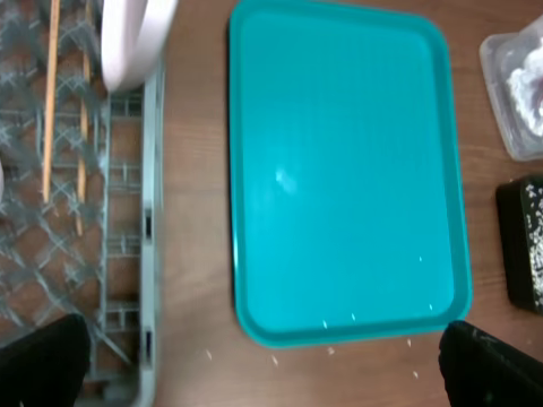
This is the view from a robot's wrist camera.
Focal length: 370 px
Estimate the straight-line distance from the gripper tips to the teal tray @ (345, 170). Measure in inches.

approx. 15.0 inches

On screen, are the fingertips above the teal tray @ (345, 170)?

no

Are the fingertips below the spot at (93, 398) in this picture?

no

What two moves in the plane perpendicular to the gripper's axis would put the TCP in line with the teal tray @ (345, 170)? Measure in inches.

right 3.8 inches and down 3.5 inches

